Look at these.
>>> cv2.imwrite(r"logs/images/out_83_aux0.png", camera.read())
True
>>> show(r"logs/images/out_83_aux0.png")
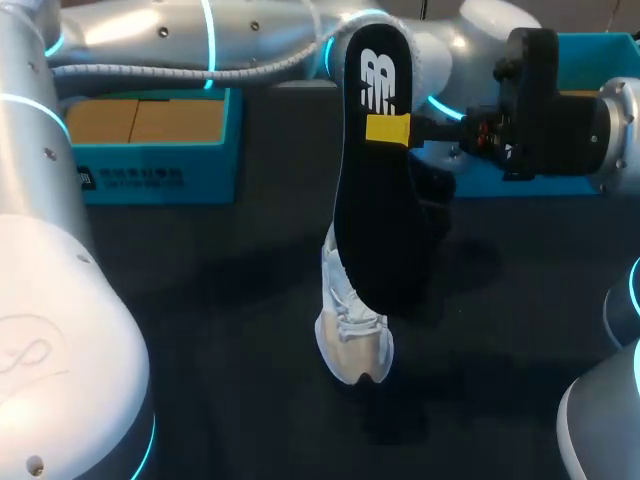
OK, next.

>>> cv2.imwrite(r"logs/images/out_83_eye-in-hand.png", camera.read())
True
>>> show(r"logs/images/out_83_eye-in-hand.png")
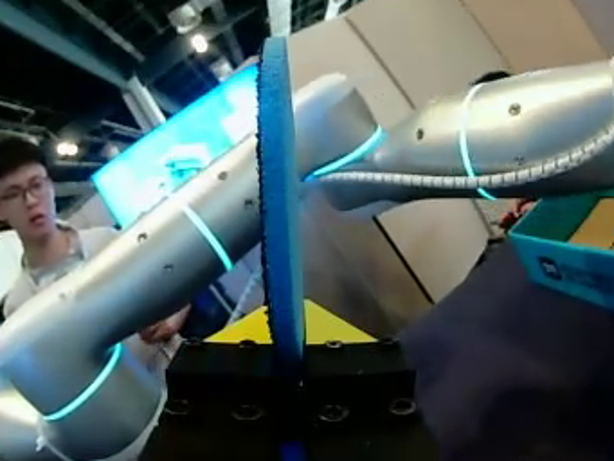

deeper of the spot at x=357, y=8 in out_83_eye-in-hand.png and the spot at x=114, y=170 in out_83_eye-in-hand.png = the spot at x=357, y=8 in out_83_eye-in-hand.png
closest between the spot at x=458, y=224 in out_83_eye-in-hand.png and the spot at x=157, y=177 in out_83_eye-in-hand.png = the spot at x=157, y=177 in out_83_eye-in-hand.png
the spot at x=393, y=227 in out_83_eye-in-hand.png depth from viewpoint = 2.04 m
